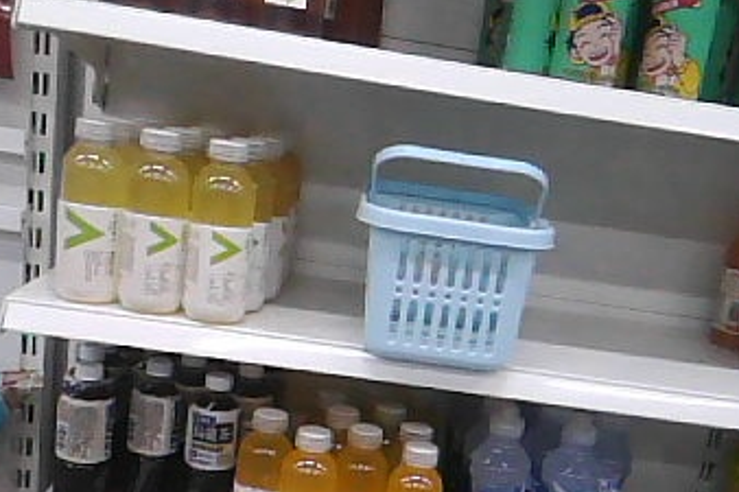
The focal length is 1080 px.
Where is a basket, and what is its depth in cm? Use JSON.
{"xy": [451, 256], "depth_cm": 105.4}
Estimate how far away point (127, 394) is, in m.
1.29
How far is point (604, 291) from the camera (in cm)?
146.0
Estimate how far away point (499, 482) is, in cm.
124.1
